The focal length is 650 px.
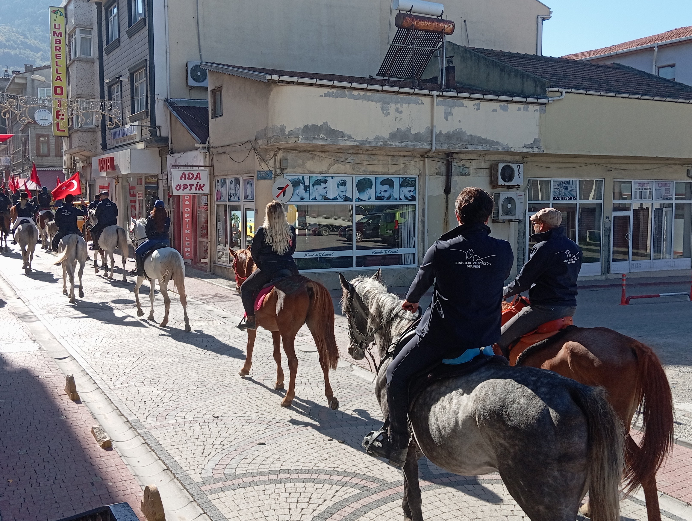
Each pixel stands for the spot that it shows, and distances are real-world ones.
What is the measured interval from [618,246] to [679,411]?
14344mm

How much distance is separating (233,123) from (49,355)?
30.4ft

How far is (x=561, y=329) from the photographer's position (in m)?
5.57

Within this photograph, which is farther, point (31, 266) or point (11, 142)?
point (11, 142)

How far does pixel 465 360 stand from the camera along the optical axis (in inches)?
159

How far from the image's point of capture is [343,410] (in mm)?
7789

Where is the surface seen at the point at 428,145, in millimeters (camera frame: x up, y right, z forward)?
(3074, 2205, 17389)

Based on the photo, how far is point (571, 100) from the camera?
19.1 meters

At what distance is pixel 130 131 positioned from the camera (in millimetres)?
26028

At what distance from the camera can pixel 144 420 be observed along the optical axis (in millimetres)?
7335

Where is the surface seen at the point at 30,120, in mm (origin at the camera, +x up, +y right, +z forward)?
(4681, -10584, 22109)

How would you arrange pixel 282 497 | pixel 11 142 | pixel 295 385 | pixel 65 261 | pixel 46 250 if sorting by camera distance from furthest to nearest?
pixel 11 142 → pixel 46 250 → pixel 65 261 → pixel 295 385 → pixel 282 497

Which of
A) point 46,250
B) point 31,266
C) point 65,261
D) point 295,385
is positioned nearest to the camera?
point 295,385

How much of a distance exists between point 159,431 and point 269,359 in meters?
3.31

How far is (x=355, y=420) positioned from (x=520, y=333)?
2.48 metres

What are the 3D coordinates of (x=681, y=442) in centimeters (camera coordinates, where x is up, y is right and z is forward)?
(-188, 347, 669)

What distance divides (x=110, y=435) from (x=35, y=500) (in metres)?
1.64

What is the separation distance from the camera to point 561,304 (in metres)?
5.60

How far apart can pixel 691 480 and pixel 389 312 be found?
3257 millimetres

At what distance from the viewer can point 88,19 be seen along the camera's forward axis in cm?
3220

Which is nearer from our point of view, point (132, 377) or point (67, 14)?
point (132, 377)

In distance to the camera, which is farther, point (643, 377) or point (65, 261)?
point (65, 261)

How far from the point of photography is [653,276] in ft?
68.4
